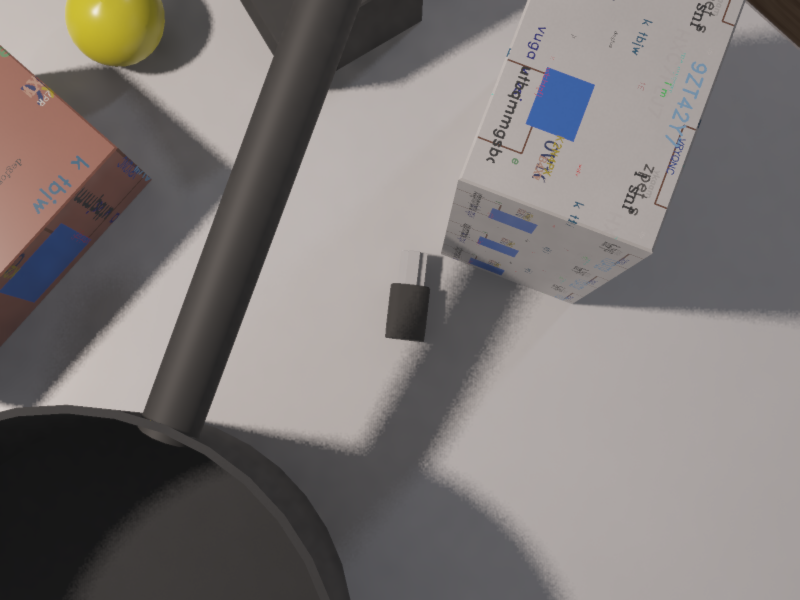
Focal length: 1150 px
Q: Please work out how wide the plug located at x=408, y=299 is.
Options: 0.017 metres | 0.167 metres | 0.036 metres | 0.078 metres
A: 0.017 metres
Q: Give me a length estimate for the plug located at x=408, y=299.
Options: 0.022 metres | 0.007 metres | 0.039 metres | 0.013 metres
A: 0.039 metres
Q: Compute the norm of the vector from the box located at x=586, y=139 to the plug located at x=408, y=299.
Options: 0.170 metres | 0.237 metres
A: 0.170 metres
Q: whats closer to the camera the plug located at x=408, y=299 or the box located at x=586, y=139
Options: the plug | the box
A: the box
